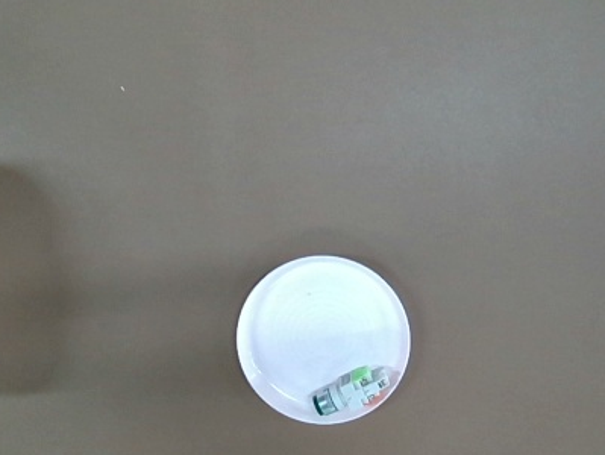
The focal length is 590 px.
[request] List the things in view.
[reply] A round white plate and a small labelled vial-like item on a brownish-grey surface.
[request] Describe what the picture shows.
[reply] A small clear vial-like item with a dark green end and a printed label lies near the edge of a round white plate on a plain brownish-grey surface.
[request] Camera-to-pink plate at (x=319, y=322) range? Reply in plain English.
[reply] Relative to the camera, the pink plate at (x=319, y=322) sits at a depth of 62.9 centimetres.
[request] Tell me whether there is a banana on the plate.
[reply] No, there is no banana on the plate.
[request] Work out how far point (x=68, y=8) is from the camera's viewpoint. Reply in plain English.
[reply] Point (x=68, y=8) lies at roughly 63.0 centimetres from the camera.
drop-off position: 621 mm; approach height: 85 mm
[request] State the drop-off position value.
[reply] The drop-off position is 621 mm.
